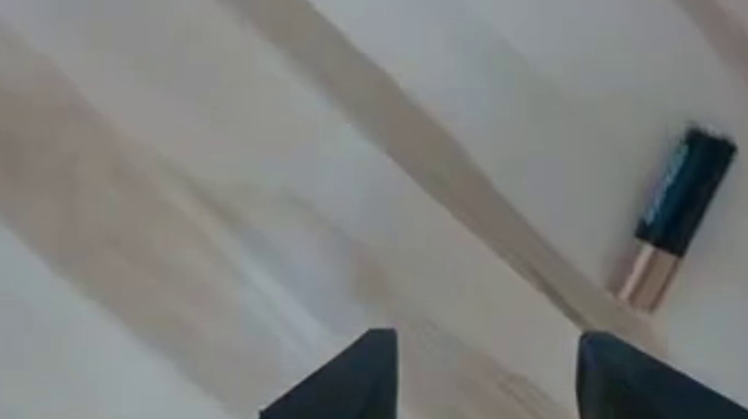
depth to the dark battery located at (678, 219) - 18.6 cm
